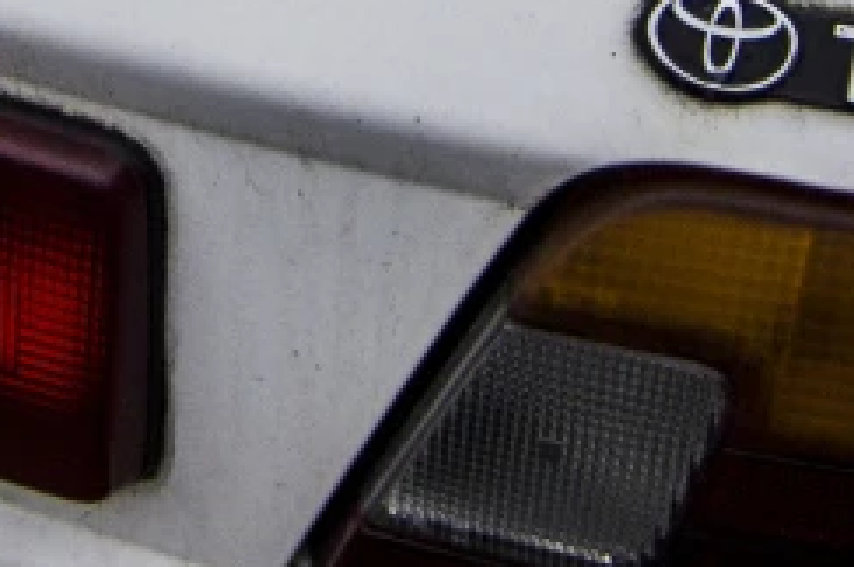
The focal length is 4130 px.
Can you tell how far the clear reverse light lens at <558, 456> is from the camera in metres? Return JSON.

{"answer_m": 1.178}

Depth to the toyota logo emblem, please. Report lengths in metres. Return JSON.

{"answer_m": 1.152}

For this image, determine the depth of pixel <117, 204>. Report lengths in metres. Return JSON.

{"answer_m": 1.190}

